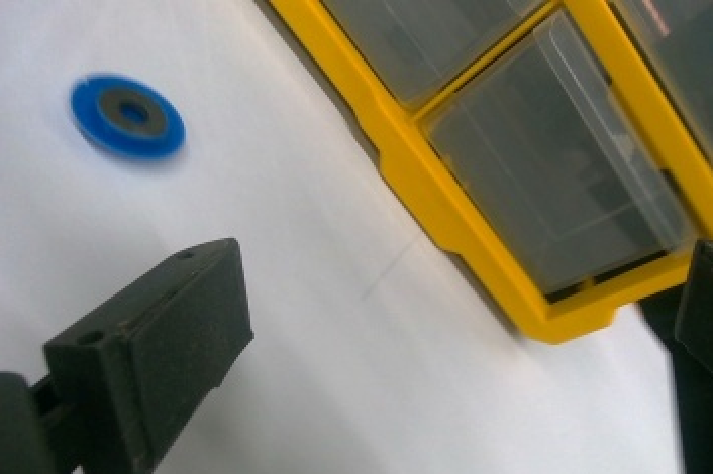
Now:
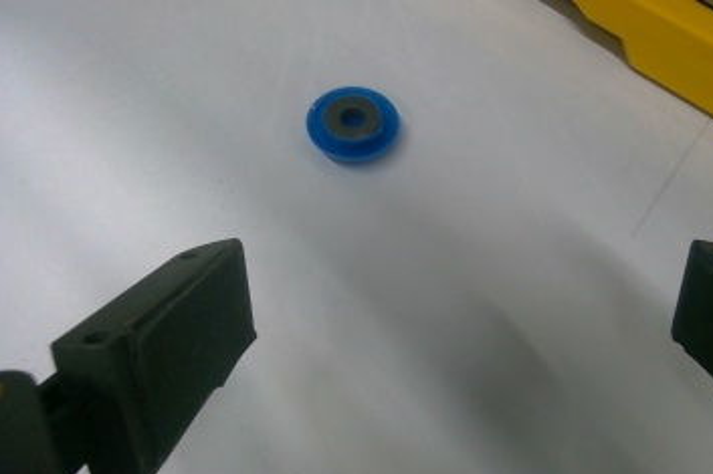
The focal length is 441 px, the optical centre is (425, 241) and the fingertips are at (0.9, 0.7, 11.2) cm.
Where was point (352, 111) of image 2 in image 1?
[134, 106]
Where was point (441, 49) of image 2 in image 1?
[237, 91]
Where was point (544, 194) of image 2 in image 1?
[302, 248]
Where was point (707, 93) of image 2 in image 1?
[424, 212]
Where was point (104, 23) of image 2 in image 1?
out of view
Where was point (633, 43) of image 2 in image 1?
[387, 158]
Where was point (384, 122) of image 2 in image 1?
[169, 131]
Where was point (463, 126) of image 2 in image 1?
[244, 166]
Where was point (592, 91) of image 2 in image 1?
[352, 181]
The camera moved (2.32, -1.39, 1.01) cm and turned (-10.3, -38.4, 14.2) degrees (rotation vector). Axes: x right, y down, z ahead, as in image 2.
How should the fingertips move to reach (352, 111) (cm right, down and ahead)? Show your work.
Match in image 1: (134, 106)
Lens distortion: small
Without the rotation = (134, 106) rotated by (10.3, 38.4, -14.2) degrees = (427, 80)
Parallax in x = 427 - 352 = 75 px
Pixels from centre = 427 - 425 = 2 px
Depth = (focal length × move right - pixels from centre × move ahead) / parallax = (441 × 2.32 - 2 × 1.01) / 75 = (1023.12 - 2.02) / 75 = 1021.1 / 75 = 13.6 cm
Right of the camera = (x - centre x) × depth / focal length = (352 - 425) × 13.6 / 441 = -2.3 cm
Down from the camera = (y - centre y) × depth / focal length = (111 - 241) × 13.6 / 441 = -4.0 cm
Offset = (right, down, depth) - fingertips = (-2.3, -4.0, 13.6) - (0.9, 0.7, 11.2) = (-3.2, -4.7, 2.4) cm
Between the fingers? no
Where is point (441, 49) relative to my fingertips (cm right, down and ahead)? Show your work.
Match in image 1: (237, 91)
Lens distortion: small
Without the rotation = (237, 91) rotated by (10.3, 38.4, -14.2) degrees = (500, 24)
Parallax in x = 500 - 441 = 59 px
Pixels from centre = 500 - 425 = 75 px
Depth = (focal length × move right - pixels from centre × move ahead) / parallax = (441 × 2.32 - 75 × 1.01) / 59 = (1023.12 - 75.75) / 59 = 947.37 / 59 = 16.1 cm
Right of the camera = (x - centre x) × depth / focal length = (441 - 425) × 16.1 / 441 = 0.6 cm
Down from the camera = (y - centre y) × depth / focal length = (49 - 241) × 16.1 / 441 = -7.0 cm
Offset = (right, down, depth) - fingertips = (0.6, -7.0, 16.1) - (0.9, 0.7, 11.2) = (-0.3, -7.7, 4.9) cm
Between the fingers? no
